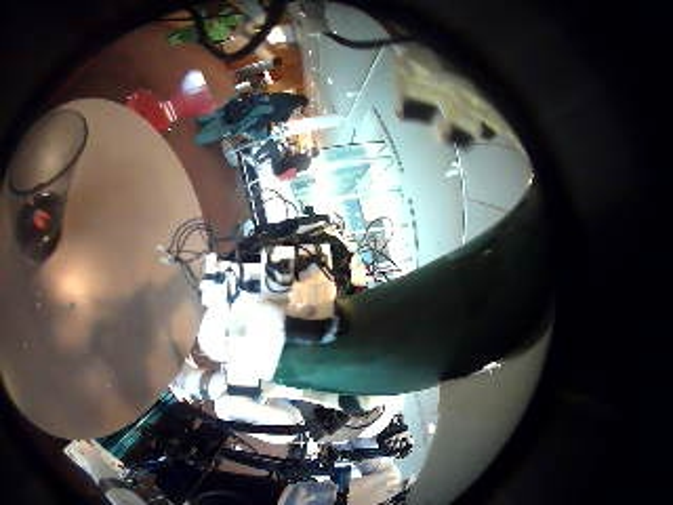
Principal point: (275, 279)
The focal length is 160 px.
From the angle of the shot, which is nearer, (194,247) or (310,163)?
(194,247)

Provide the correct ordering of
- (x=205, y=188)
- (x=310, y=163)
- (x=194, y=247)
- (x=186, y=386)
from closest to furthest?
(x=186, y=386) → (x=194, y=247) → (x=205, y=188) → (x=310, y=163)

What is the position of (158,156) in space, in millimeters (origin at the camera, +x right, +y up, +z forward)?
(-396, 424, 365)

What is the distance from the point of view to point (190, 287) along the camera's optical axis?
1.600ft

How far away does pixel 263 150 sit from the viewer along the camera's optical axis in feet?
7.48

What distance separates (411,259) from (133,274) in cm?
397.1

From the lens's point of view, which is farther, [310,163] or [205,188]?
[310,163]

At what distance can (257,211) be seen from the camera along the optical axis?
3024 mm

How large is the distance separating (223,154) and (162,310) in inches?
120.04

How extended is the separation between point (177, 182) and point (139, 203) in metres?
0.20

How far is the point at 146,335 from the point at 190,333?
6.03 inches

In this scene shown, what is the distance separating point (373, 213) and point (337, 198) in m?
0.90

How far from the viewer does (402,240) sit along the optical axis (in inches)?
107.57

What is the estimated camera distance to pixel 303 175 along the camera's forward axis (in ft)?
10.69

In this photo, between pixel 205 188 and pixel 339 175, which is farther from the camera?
pixel 339 175

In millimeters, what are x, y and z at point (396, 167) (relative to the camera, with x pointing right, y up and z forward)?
(2498, 2315, 2221)

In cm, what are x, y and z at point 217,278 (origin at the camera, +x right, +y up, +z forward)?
(-3.6, 0.1, 9.7)

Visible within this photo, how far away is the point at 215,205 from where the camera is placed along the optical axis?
1.97m

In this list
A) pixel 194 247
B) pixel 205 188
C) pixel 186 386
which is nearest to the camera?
pixel 186 386

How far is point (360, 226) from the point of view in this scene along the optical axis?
331.6cm

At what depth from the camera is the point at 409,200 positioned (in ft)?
7.67

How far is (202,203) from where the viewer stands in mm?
1710

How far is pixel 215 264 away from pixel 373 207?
4055mm
